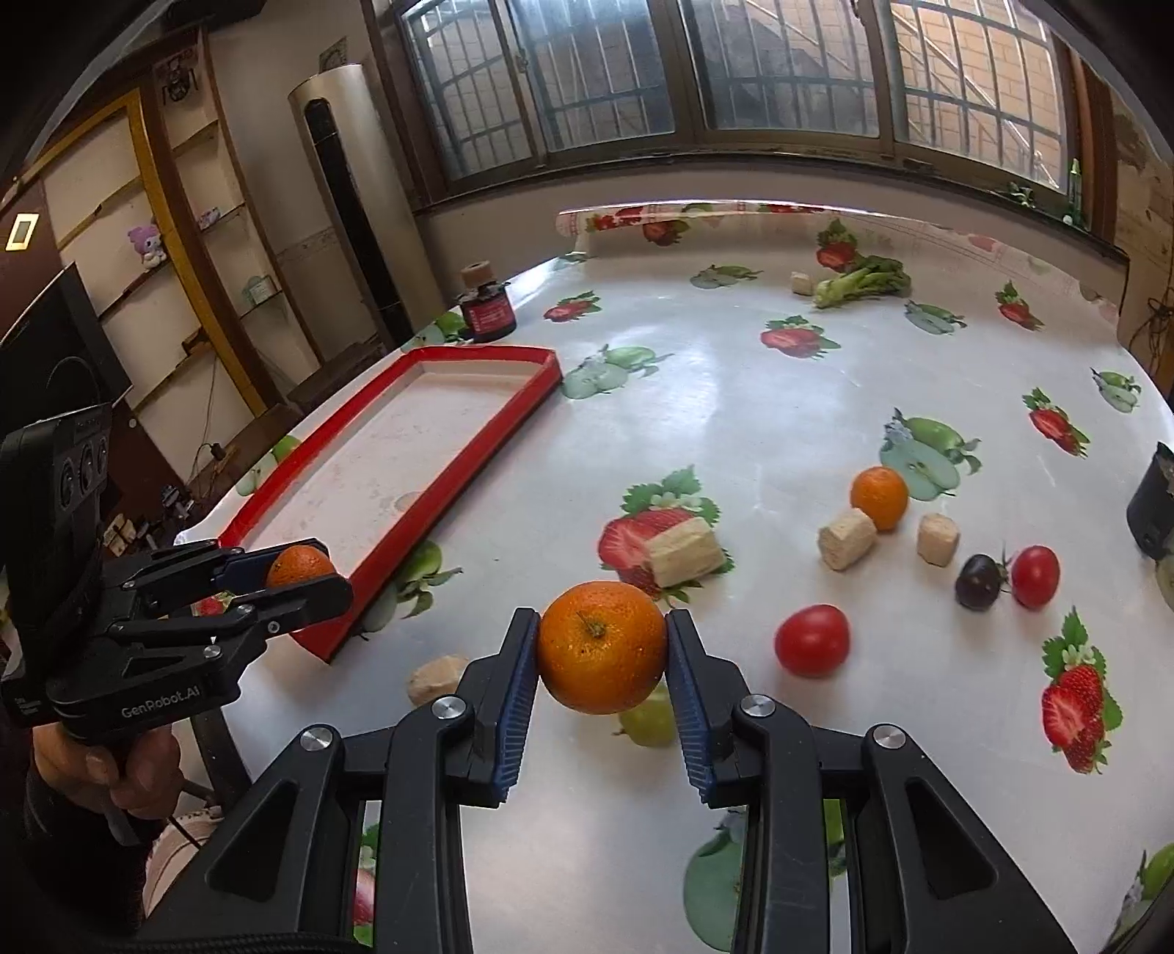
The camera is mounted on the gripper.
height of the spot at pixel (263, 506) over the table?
1.5cm

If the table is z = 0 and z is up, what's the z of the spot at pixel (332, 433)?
1.6cm

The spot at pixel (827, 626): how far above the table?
2.6cm

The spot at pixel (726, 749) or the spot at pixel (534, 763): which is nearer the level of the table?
the spot at pixel (534, 763)

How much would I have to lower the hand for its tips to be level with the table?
7.9cm

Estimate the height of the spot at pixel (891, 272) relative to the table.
2.8cm

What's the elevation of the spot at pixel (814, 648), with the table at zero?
2.2cm

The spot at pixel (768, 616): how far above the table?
0.0cm

